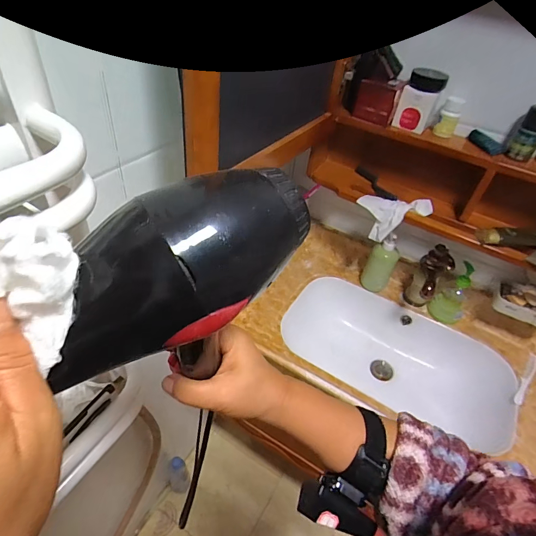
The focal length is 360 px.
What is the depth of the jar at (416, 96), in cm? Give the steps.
Opposite edges: (433, 69), (403, 129)
Physical span ≈ 14.5 cm
Apparent span = √((433 - 403)² + (129 - 69)²) = 67 px
Distance from the camera = focal length · physical span / apparent span = 360 · 14.5 / 67 = 77.9 cm
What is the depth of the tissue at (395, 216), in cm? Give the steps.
Opposite edges: (356, 203), (432, 203)
Physical span ≈ 18.1 cm
Apparent span = 432 - 356 = 76 px
Distance from the camera = focal length · physical span / apparent span = 360 · 18.1 / 76 = 85.7 cm
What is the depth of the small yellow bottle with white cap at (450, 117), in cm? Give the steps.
Opposite edges: (457, 97), (441, 137)
Physical span ≈ 9.3 cm
Apparent span = √((457 - 441)² + (137 - 97)²) = 43 px
Distance from the camera = focal length · physical span / apparent span = 360 · 9.3 / 43 = 77.9 cm
